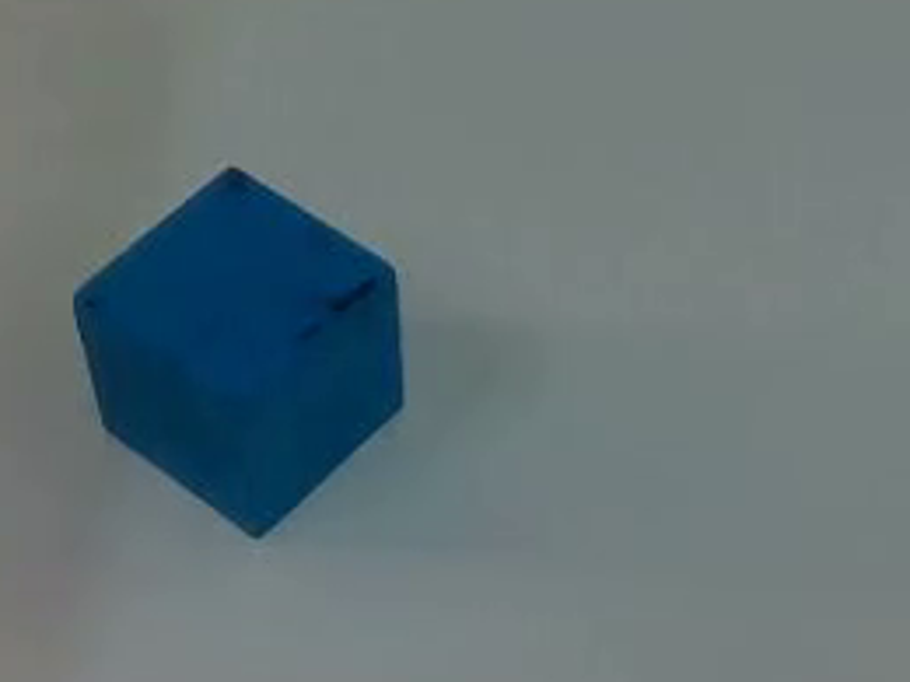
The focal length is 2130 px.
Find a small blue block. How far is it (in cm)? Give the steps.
Location: (243, 334)
Opposite edges: (144, 234), (349, 454)
Span in the image = √((349 - 144)² + (454 - 234)²) = 301 px
Physical span ≈ 6.7 cm
Depth = focal length · physical span / span in the image = 2130 · 6.7 / 301 = 47.4 cm
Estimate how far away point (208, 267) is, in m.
0.451
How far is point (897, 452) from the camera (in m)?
0.479
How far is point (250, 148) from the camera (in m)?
0.545
